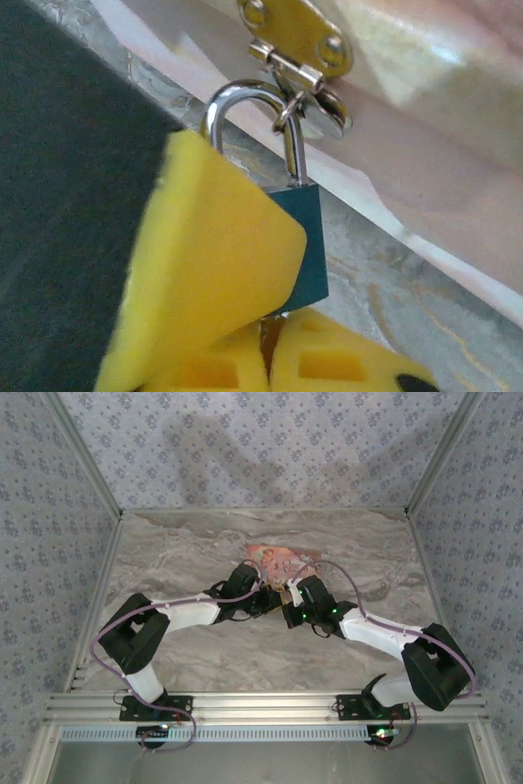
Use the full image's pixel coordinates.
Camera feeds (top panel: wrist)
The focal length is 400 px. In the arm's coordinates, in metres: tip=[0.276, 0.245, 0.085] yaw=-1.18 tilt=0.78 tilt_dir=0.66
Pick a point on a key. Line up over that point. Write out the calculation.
Key: at (266, 331)
Spot straight below the gripper: (269, 330)
Offset right in the image ≈ 0.003 m
Offset up in the image ≈ 0.001 m
Image right, in the arm's axes = (cos(yaw), sin(yaw)) = (cos(-1.18), sin(-1.18)) = (0.381, -0.925)
Image up, in the arm's axes = (-sin(yaw), cos(yaw)) = (0.925, 0.381)
Move = offset right × image right + offset up × image up = 0.003 × (0.381, -0.925) + 0.001 × (0.925, 0.381) = (0.002, -0.002) m
Goal = tip + move = (0.276, 0.245) + (0.002, -0.002) = (0.278, 0.243) m
Distance to move = √(0.002² + (-0.002)²) = 0.003 m
Lined up before moving (within 0.02 m)? 0.003 < 0.02, so yes
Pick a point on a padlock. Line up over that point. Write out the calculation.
Padlock: at (310, 241)
Spot straight below the gripper: (269, 330)
Offset right in the image ≈ 0.012 m
Offset up in the image ≈ 0.019 m
Image right, in the arm's axes = (cos(yaw), sin(yaw)) = (cos(-1.18), sin(-1.18)) = (0.381, -0.925)
Image up, in the arm's axes = (-sin(yaw), cos(yaw)) = (0.925, 0.381)
Move = offset right × image right + offset up × image up = 0.012 × (0.381, -0.925) + 0.019 × (0.925, 0.381) = (0.022, -0.004) m
Goal = tip + move = (0.276, 0.245) + (0.022, -0.004) = (0.298, 0.241) m
Distance to move = √(0.022² + (-0.004)²) = 0.022 m
Lined up before moving (within 0.02 m)? 0.022 ≥ 0.02, so no
